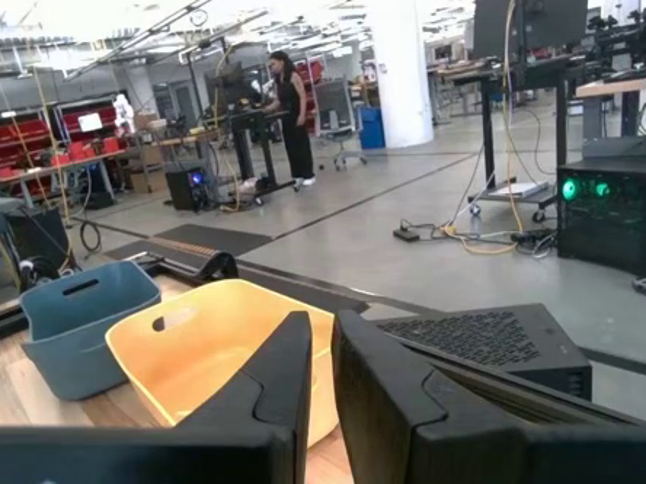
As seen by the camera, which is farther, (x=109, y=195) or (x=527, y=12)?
(x=109, y=195)

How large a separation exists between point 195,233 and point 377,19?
3.324 metres

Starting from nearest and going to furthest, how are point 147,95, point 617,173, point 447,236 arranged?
point 617,173, point 447,236, point 147,95

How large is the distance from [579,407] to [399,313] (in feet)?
6.521

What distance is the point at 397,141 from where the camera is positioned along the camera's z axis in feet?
19.087

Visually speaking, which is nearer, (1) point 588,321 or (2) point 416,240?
(1) point 588,321

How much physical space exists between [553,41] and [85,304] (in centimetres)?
315.8

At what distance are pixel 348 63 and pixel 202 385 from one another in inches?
233.76

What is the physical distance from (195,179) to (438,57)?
3.332 meters

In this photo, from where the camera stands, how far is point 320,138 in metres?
6.017

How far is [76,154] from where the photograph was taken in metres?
4.931

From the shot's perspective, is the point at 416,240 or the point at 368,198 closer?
the point at 416,240

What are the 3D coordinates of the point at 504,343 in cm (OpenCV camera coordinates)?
(34.8, 19.9, 95.3)

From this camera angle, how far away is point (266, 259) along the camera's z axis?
327.5 centimetres

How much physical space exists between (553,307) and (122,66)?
16.031ft

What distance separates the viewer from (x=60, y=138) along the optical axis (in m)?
4.859

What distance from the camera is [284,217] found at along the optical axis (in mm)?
4130

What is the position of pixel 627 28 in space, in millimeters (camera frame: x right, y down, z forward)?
(1815, -1282, 3038)

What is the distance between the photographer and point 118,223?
477.9 cm

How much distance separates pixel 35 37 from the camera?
4.612 m

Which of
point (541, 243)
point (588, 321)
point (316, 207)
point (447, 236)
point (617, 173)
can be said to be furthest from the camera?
point (316, 207)

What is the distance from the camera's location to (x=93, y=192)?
5285 millimetres

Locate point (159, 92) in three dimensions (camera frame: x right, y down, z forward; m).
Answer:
(-1.834, -1.674, 5.154)
